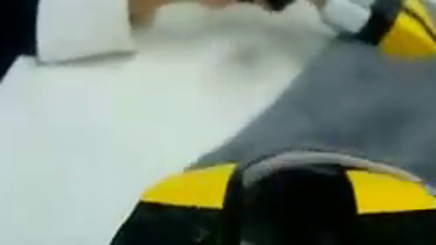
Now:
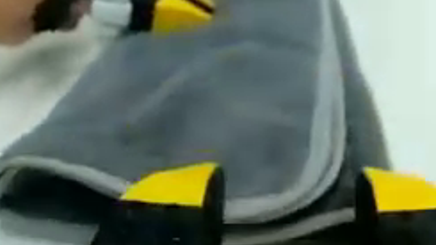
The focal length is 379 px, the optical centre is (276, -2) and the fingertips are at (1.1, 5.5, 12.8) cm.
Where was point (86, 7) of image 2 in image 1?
out of view
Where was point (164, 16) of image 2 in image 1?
[399, 36]
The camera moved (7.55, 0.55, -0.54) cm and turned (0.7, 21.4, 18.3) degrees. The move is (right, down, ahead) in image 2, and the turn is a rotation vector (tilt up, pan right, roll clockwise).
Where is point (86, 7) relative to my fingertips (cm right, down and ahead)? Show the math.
Match in image 1: out of view, so can't triangulate
Depth by eye ≈ 29.0 cm
Right of the camera ≈ -16.0 cm
Down from the camera ≈ 0.8 cm
Offset = (right, down, depth) − fingertips = (-16.0, 0.8, 29.0) − (1.1, 5.5, 12.8) = (-17.1, -4.7, 16.2) cm
Between the fingers? no
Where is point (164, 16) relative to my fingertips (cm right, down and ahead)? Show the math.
Match in image 1: (399, 36)
Lens distortion: too large to triangulate
Depth by eye ≈ 28.5 cm
Right of the camera ≈ -8.7 cm
Down from the camera ≈ 1.4 cm
Offset = (right, down, depth) − fingertips = (-8.7, 1.4, 28.5) − (1.1, 5.5, 12.8) = (-9.8, -4.1, 15.7) cm
Between the fingers? no
